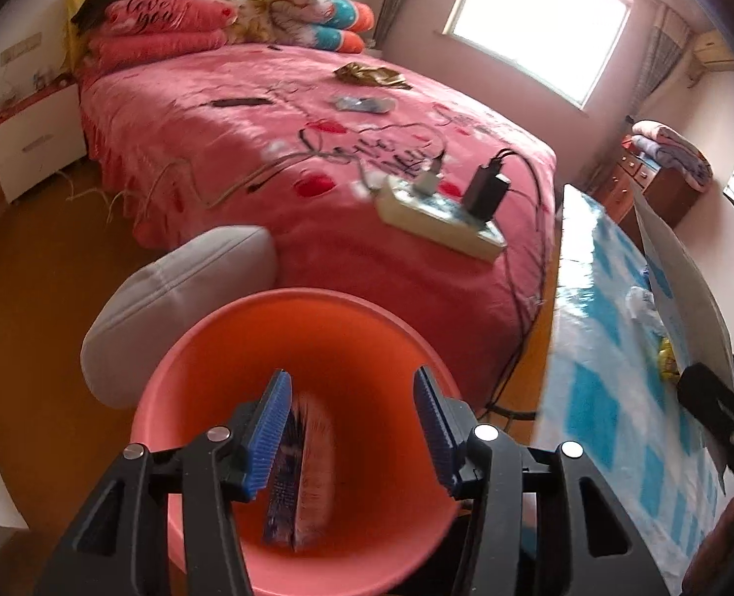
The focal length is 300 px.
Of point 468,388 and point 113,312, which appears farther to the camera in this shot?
point 468,388

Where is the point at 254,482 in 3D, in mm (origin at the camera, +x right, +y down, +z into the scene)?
(-29, 49, 65)

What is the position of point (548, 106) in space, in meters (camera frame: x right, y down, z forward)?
(1.566, -1.613, 1.827)

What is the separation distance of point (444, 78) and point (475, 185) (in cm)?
264.2

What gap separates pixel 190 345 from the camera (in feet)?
0.533

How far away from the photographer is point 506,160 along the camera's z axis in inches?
26.31

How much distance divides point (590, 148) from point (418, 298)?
8.850 ft

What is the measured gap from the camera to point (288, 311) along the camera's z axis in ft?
0.699

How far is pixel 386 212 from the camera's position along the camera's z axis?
320 millimetres

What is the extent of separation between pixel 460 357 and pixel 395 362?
104 millimetres

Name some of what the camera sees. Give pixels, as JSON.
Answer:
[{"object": "wrapper", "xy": [302, 469]}, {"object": "orange bin", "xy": [307, 371]}]

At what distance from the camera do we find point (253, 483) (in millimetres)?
65

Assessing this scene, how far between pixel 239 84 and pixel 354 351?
2.567 ft

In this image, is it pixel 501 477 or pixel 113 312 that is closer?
pixel 501 477

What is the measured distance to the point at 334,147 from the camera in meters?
0.458

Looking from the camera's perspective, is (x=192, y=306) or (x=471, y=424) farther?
(x=192, y=306)

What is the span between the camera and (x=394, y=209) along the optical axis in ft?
1.035

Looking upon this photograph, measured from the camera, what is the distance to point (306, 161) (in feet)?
1.256
